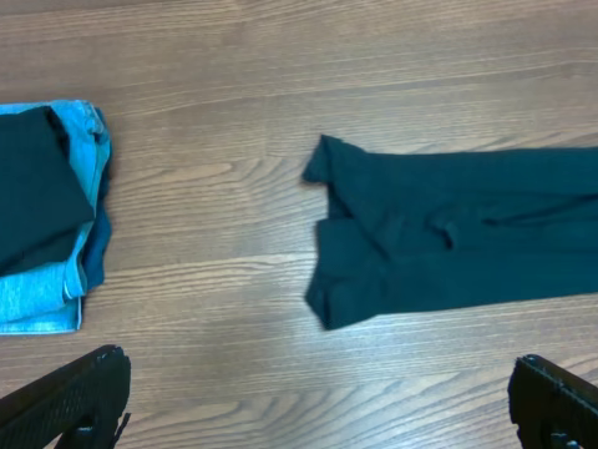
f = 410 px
Q: Say the depth of the dark garment at x=6, y=207. Answer in a sentence.
A: The camera sees the dark garment at x=6, y=207 at a depth of 38.1cm.
Q: fingertips to the cloth at x=24, y=303 under 20cm? Return a boolean.
A: False
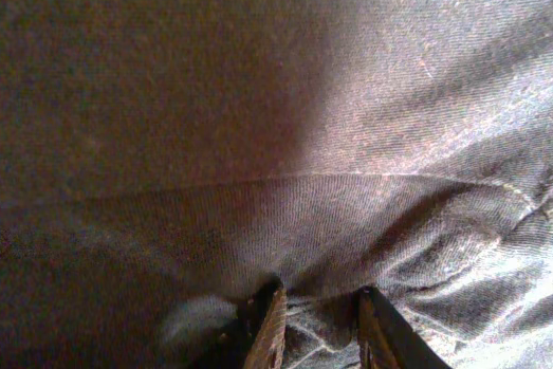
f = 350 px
Q: Say the depth of the cloth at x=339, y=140. Answer in a sentence.
A: The camera sees the cloth at a depth of 6.9cm.
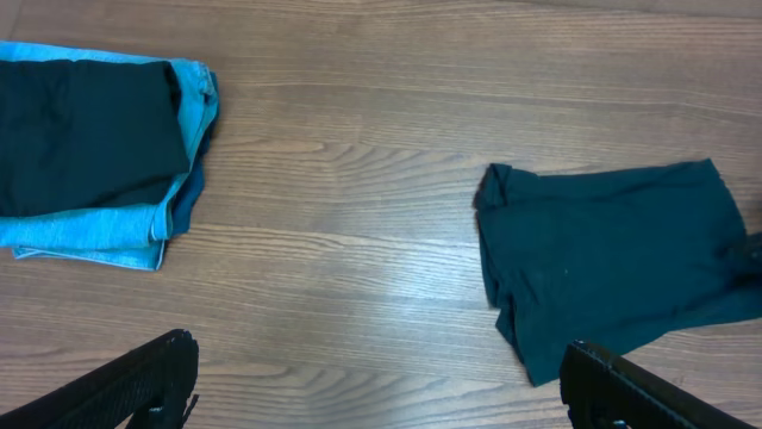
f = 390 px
Q: Say the depth of the dark garment at x=93, y=150. Answer in a sentence.
A: The camera sees the dark garment at x=93, y=150 at a depth of 40.0cm.
